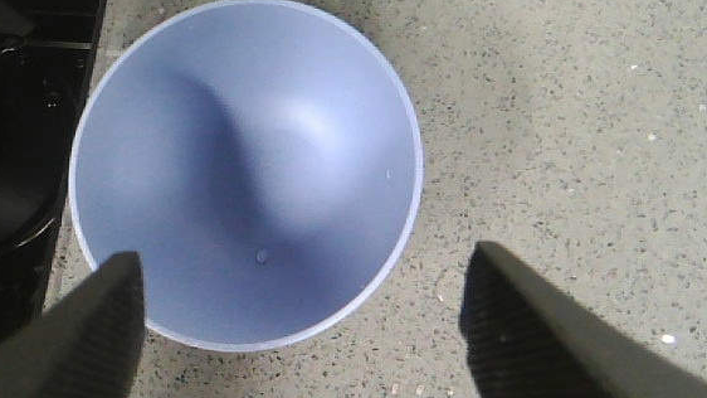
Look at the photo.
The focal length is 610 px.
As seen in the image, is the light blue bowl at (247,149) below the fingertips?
no
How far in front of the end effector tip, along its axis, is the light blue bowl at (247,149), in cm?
roughly 20.0 cm
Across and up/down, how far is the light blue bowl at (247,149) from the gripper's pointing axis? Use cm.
left 3.0 cm / down 5.5 cm
